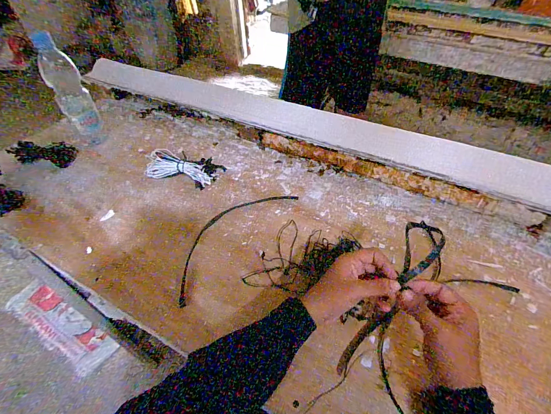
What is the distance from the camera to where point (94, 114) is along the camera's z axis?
723mm

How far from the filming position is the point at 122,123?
0.778 meters

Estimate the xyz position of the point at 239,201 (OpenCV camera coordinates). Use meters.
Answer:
(-0.072, -0.011, 0.595)

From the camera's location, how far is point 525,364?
0.386m

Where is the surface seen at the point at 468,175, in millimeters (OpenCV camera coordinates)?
(346, -57, 528)

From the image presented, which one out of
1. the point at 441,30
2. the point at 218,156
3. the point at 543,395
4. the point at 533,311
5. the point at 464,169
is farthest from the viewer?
the point at 441,30

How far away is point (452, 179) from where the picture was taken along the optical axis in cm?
54.2

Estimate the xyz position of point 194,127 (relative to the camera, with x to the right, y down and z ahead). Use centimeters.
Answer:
(-21.2, -20.8, 77.1)

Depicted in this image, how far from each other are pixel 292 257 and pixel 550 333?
374mm

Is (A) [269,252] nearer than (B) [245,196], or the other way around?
(A) [269,252]

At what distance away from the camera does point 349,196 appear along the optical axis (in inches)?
23.50

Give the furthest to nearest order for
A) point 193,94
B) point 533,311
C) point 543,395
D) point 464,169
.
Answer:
point 193,94, point 464,169, point 533,311, point 543,395

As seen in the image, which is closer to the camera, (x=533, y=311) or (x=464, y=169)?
(x=533, y=311)

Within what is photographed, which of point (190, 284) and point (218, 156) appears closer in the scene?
point (190, 284)

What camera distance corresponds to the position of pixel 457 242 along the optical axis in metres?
0.513

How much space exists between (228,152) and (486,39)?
112.4 cm

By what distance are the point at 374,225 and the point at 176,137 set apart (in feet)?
1.689

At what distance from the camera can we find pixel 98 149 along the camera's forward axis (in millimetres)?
711

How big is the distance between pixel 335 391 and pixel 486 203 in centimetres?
42.0

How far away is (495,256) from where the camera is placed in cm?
49.9

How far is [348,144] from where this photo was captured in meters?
0.599

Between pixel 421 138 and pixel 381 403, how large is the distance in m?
0.434

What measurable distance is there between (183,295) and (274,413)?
205 millimetres
